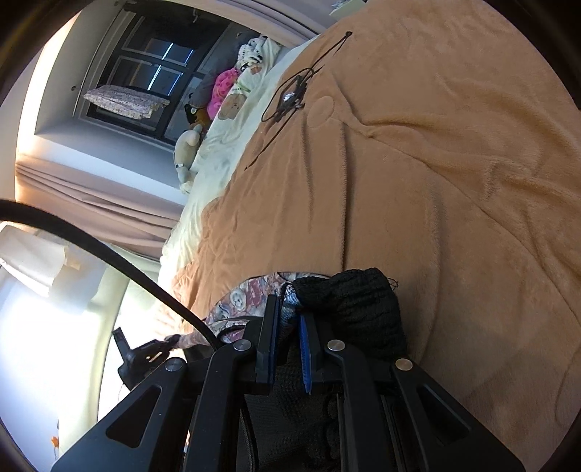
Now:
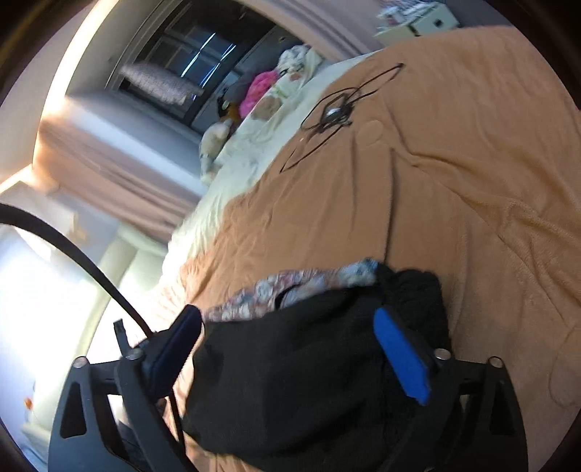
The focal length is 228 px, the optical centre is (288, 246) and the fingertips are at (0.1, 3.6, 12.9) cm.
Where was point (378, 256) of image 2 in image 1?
[337, 249]
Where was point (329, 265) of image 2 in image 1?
[292, 265]
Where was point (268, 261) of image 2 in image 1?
[240, 266]
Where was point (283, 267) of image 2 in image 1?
[252, 271]
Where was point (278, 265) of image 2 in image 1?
[248, 269]
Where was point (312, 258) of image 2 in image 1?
[276, 259]
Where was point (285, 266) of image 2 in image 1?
[253, 270]
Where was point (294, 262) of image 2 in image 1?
[261, 265]
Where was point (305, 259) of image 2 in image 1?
[270, 260]
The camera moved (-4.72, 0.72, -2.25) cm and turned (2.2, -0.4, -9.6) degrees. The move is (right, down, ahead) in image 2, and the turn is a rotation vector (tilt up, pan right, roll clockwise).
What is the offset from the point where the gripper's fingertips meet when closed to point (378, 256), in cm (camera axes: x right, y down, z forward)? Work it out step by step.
In image 1: (337, 249)
Lens distortion: too large to triangulate
Depth ~ 20.5 cm
Right of the camera ~ 8.6 cm
Down from the camera ~ 1.0 cm
Offset = (right, down, depth) - fingertips = (8.6, 1.0, 20.5) - (0.1, 3.6, 12.9) = (8.5, -2.6, 7.6) cm
Between the fingers? no
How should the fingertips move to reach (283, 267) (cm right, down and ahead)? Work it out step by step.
In image 1: (252, 271)
Lens distortion: small
Without the rotation = (252, 271) rotated by (-2.2, 0.4, 9.6) degrees = (249, 274)
Shift in x = 249 - 283 = -34 px
Pixels from centre = 249 - 288 = -39 px
Depth = (focal length * move right - pixels from centre * move ahead) / shift = (228 * (-4.72) - (-39) * (-2.25)) / (-34) = (-1076.16 - 87.75) / (-34) = -1163.91 / (-34) = 34.2 cm
Right of the camera = (x - centre x) * depth / focal length = (283 - 288) * 34.2 / 228 = -0.8 cm
Down from the camera = (y - centre y) * depth / focal length = (267 - 246) * 34.2 / 228 = 3.2 cm
Offset = (right, down, depth) - fingertips = (-0.8, 3.2, 34.2) - (0.1, 3.6, 12.9) = (-0.9, -0.4, 21.3) cm
Between the fingers? no
